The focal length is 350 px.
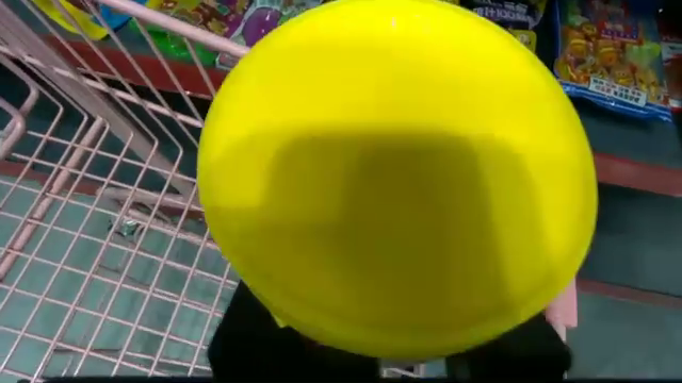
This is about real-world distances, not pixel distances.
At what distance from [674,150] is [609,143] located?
91 millimetres

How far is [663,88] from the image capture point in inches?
17.65

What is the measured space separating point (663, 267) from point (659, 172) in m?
0.653

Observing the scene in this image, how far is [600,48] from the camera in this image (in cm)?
45.9

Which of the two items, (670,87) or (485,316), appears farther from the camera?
(670,87)

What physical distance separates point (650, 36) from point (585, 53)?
11.1cm

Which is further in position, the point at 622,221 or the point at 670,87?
the point at 622,221

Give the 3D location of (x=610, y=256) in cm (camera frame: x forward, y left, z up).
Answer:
(87.5, -69.0, -15.5)

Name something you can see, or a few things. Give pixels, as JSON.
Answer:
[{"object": "lid", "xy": [396, 175]}]

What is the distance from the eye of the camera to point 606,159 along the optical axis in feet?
1.443

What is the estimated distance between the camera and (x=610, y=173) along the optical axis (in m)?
0.453

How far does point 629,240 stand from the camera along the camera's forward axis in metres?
0.903

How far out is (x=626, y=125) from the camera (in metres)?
0.458

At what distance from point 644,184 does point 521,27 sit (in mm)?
273

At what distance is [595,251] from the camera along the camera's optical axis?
2.877 feet

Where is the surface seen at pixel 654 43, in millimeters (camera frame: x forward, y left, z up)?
(472, -433, 211)

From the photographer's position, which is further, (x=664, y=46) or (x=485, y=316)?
(x=664, y=46)

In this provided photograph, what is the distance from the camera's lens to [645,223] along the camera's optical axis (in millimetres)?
937
